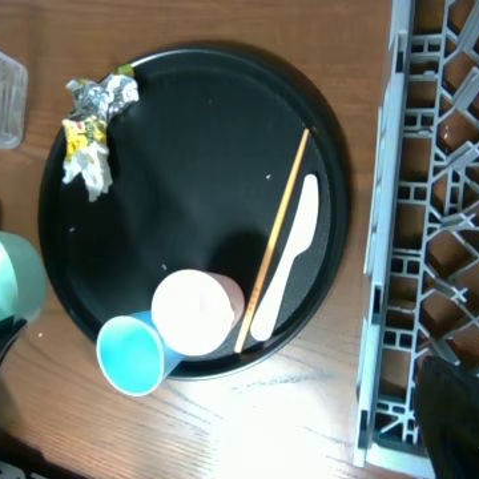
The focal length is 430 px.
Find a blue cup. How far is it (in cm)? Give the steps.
Position in the image: (139, 361)
Opposite edges: (109, 320), (158, 385)
Size in the image = √((158 - 109)² + (385 - 320)²) = 81 px
Actual size ≈ 7.6 cm
Distance = focal length · actual size / size in the image = 430 · 7.6 / 81 = 40.3 cm
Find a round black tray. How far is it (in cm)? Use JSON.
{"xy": [204, 140], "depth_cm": 47.6}
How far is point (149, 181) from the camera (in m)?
0.500
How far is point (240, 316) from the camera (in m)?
0.421
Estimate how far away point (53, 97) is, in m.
0.554
